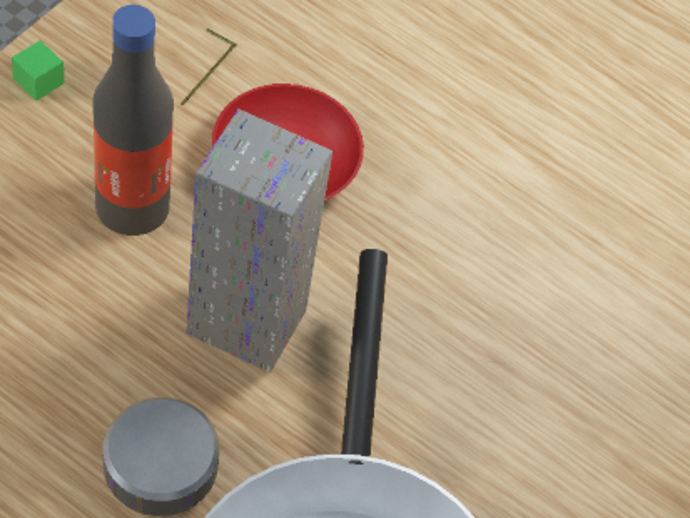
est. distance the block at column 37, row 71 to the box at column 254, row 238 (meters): 0.34
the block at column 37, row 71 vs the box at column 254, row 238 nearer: box
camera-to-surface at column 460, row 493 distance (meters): 1.36
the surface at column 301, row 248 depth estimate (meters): 1.30
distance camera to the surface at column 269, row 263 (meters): 1.28
